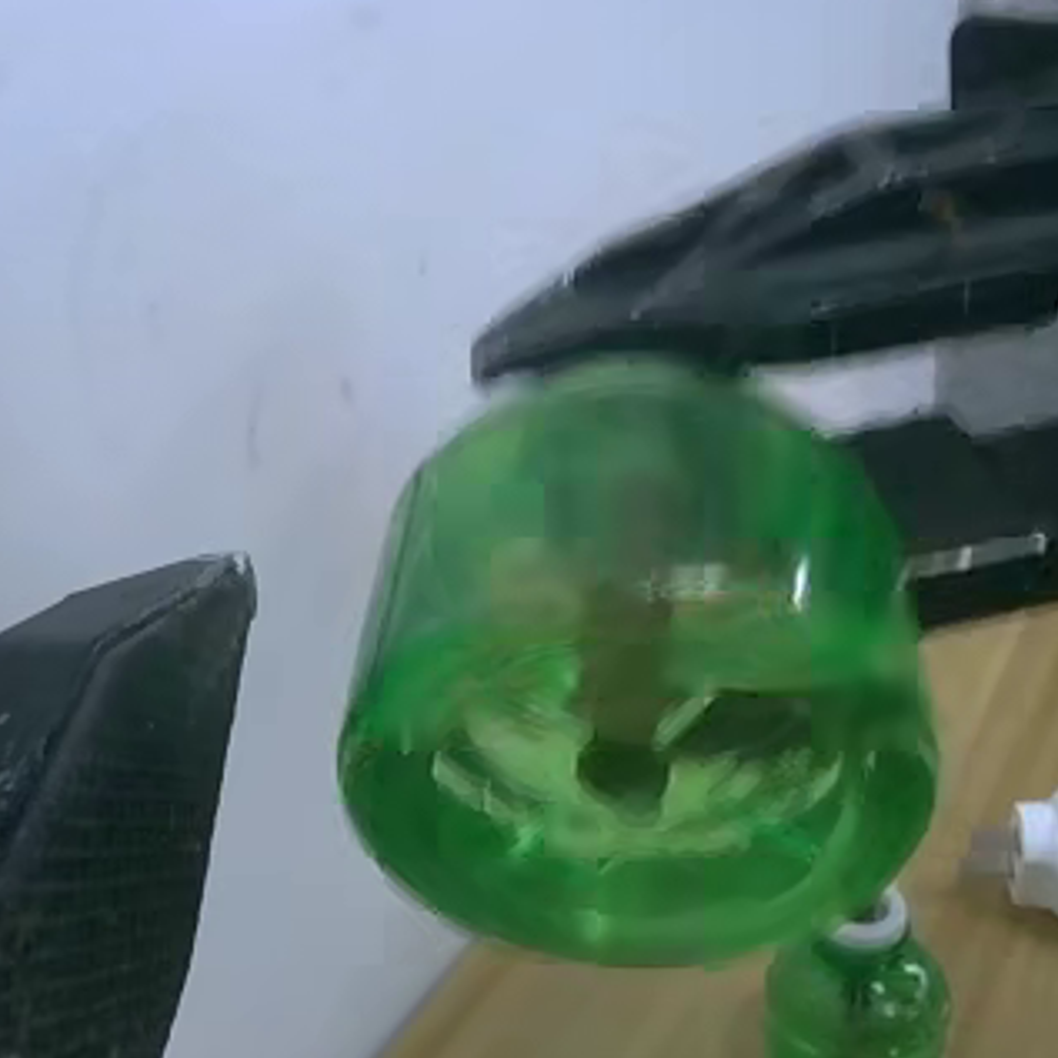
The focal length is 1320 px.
What depth does the camera see the green bottle at [639, 735] at? Roughly 112 millimeters
Determine the physical width of the green bottle at [639, 735]. Roughly 49 millimeters
